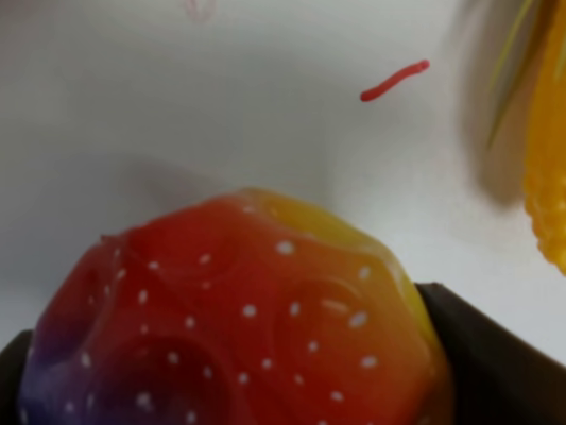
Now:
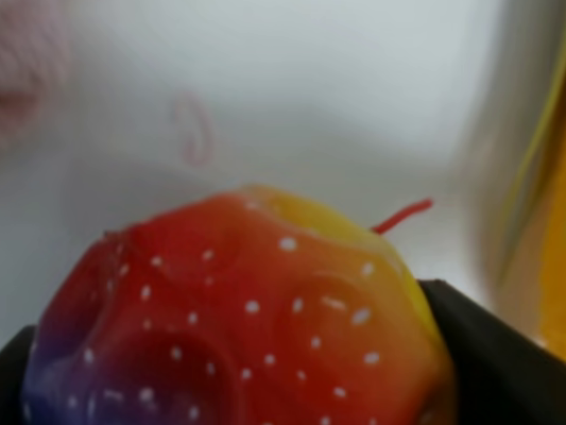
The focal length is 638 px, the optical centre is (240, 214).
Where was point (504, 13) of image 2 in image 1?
out of view
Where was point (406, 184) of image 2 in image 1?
[409, 38]
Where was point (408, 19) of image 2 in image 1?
out of view
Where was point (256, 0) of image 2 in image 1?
out of view
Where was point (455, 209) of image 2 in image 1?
[454, 65]
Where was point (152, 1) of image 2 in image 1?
out of view
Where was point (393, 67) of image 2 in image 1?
out of view
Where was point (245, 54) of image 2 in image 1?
out of view
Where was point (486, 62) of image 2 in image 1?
out of view
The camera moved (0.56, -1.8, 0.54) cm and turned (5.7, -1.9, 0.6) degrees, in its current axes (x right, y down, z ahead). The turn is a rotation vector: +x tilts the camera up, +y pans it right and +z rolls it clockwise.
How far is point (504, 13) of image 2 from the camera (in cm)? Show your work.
In image 1: out of view, so can't triangulate
Estimated depth ≈ 13.1 cm
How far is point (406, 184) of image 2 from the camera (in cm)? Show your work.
In image 1: (409, 38)
Lens distortion: small
Corrected for the turn = (409, 38) rotated by (-5.7, 1.9, -0.6) degrees = (426, 102)
Parallax in y = 102 - 184 = -82 px
Pixels from centre = 102 - 214 = -112 px
Depth = (focal length × move down - pixels from centre × move ahead) / parallax = (638 × (-1.8) - (-112) × 0.54) / (-82) = (-1148.4 - (-60.48)) / (-82) = -1087.92 / (-82) = 13.3 cm
